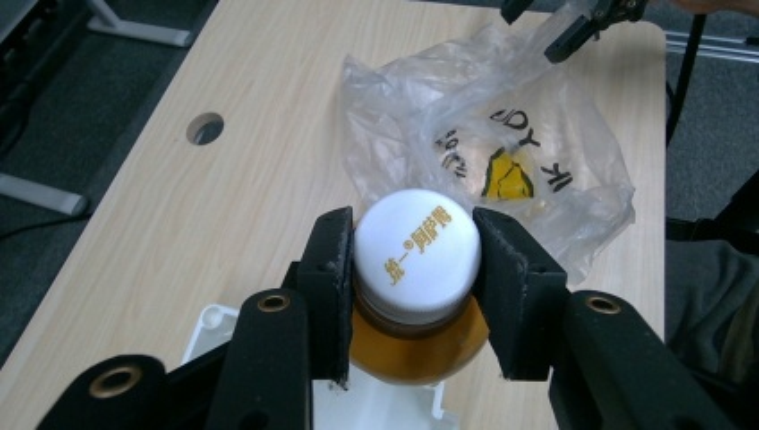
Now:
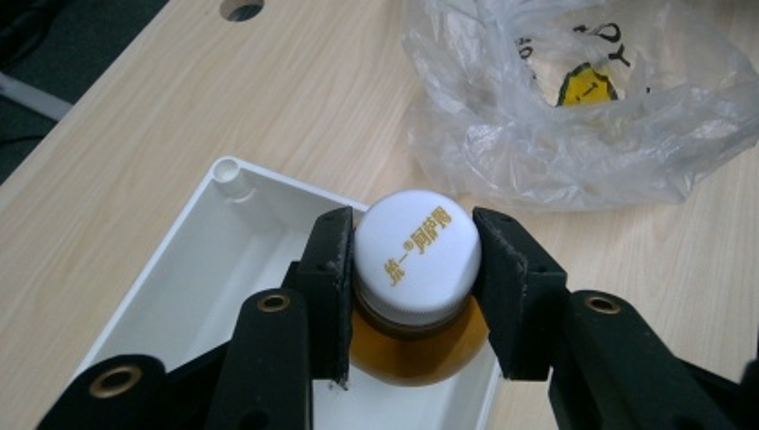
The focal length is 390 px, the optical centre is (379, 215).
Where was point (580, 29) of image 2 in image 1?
[497, 114]
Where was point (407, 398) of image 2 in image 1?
out of view
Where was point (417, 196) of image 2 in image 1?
moved
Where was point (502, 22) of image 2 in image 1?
[424, 133]
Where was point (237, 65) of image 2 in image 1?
[209, 187]
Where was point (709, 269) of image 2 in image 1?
hidden
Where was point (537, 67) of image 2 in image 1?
[464, 152]
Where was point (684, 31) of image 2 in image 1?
[579, 110]
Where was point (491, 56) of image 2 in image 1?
[417, 169]
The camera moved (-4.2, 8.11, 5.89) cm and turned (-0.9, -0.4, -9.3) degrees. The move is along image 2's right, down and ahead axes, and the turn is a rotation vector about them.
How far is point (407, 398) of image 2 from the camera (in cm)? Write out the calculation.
Match in image 1: out of view, so can't triangulate
Depth ≈ 25.9 cm
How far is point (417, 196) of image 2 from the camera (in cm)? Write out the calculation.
Match in image 1: it moved, so can't triangulate
Depth ≈ 9.6 cm
